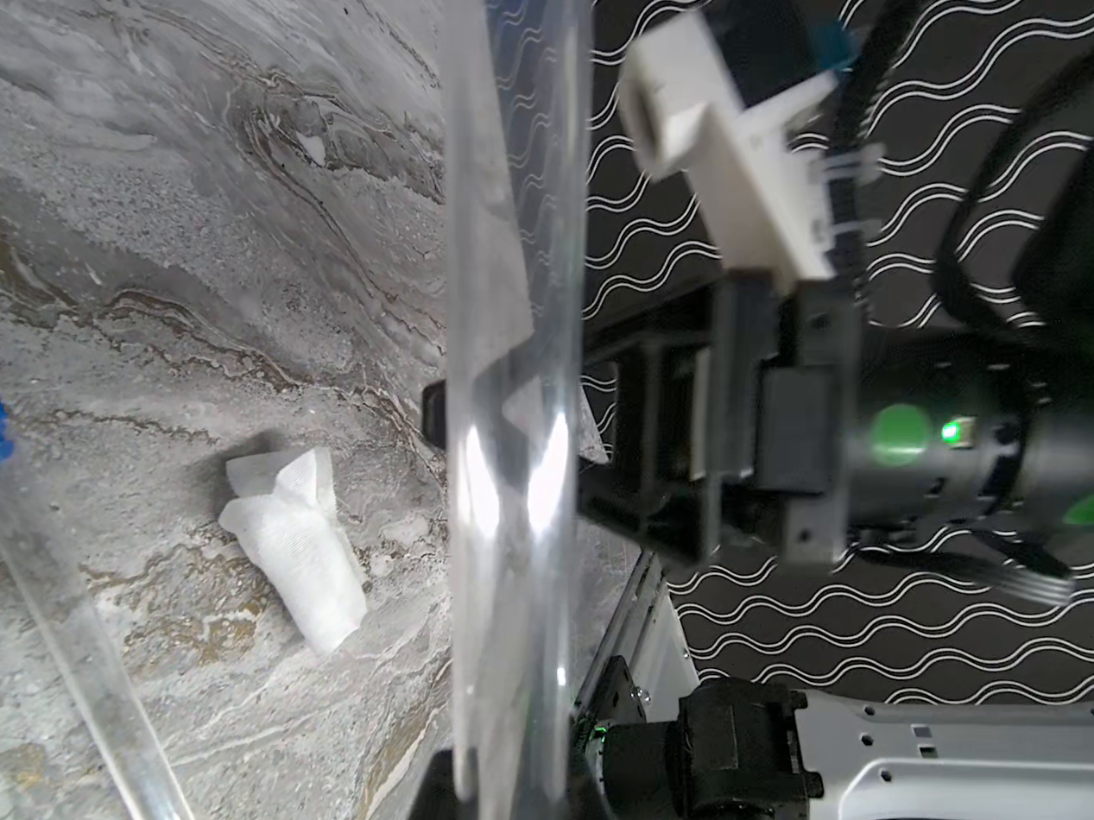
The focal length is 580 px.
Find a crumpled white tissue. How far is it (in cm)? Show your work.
Pixel: (297, 545)
Edges: (265, 454), (320, 652)
Span in pixels = sqrt((320 - 265)^2 + (652 - 454)^2) = 205 px
True span ≈ 8.4 cm
Depth = focal length * true span / span in pixels = 580 * 8.4 / 205 = 23.8 cm
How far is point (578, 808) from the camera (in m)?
0.08
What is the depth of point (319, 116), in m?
0.35
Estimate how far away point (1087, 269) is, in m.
0.15
